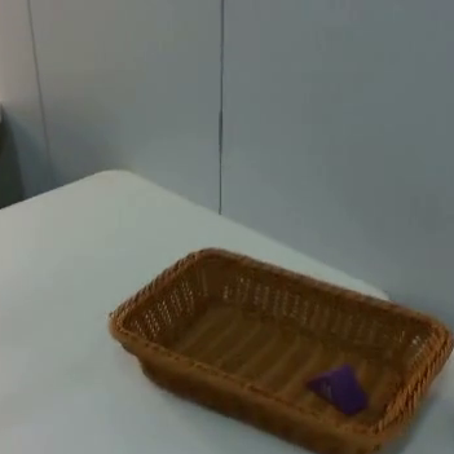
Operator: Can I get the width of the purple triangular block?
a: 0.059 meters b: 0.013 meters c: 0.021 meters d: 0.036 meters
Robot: d
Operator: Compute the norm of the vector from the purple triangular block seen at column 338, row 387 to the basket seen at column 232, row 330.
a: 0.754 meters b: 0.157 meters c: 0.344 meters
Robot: b
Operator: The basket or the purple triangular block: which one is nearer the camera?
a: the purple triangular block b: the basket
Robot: a
